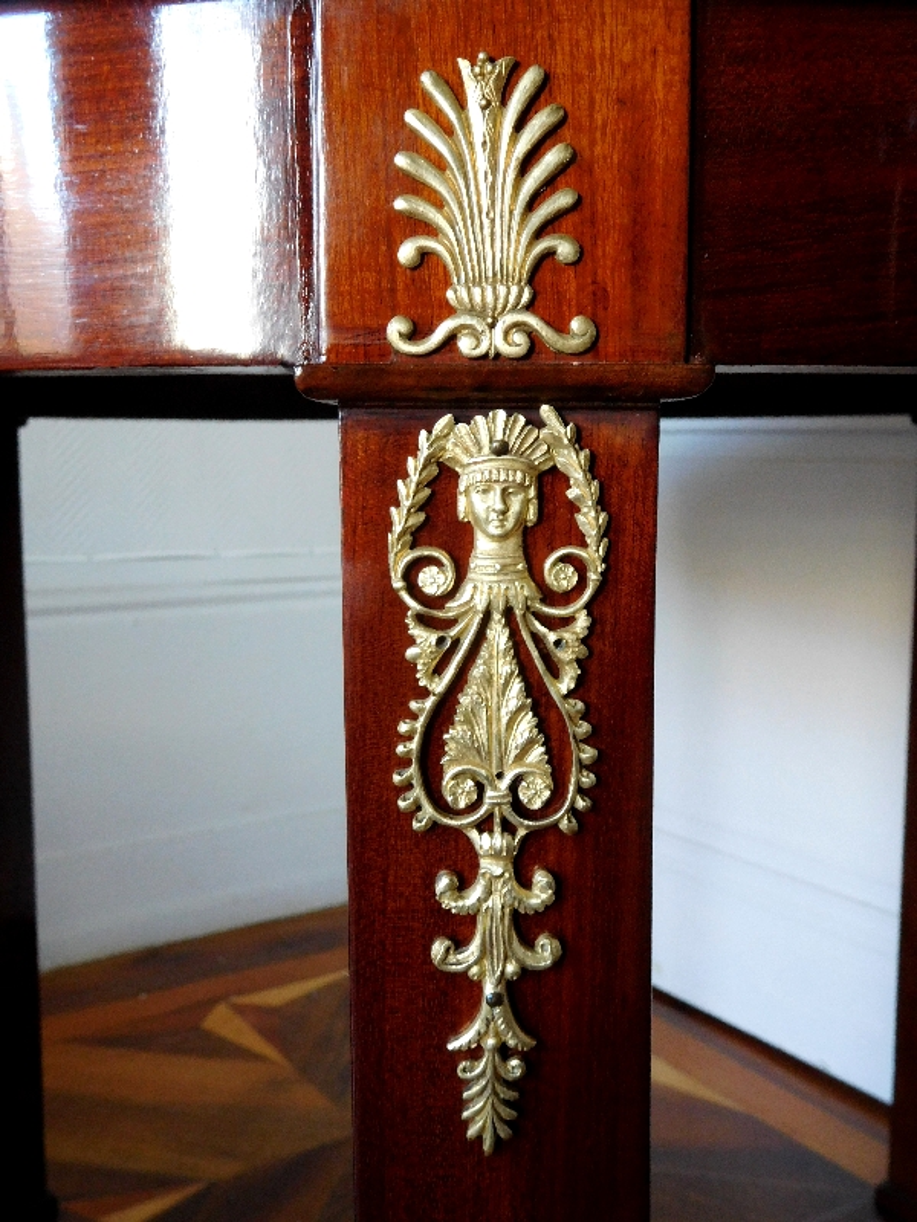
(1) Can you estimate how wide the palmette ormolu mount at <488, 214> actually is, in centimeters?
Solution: Edge to edge, the palmette ormolu mount at <488, 214> spans 4.0cm.
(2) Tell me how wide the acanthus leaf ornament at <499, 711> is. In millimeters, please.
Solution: The span of the acanthus leaf ornament at <499, 711> from edge to edge is 40mm.
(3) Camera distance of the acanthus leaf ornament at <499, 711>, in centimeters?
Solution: The depth of the acanthus leaf ornament at <499, 711> is 45.9cm.
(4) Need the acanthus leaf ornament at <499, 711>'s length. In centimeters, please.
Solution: Measured end to end, the acanthus leaf ornament at <499, 711> is approximately 17.4cm.
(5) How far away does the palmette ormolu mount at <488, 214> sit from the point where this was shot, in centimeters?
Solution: Relative to the camera, the palmette ormolu mount at <488, 214> sits at a depth of 43.5cm.
